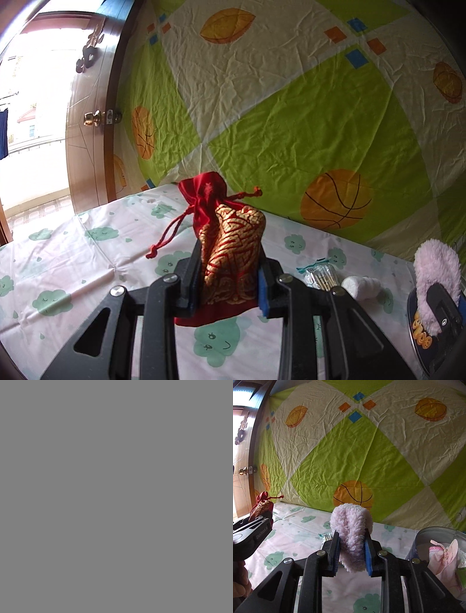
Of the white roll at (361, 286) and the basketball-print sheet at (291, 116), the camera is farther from the basketball-print sheet.
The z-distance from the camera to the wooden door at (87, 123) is 0.468 m.
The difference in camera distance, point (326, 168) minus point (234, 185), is -0.115 m.
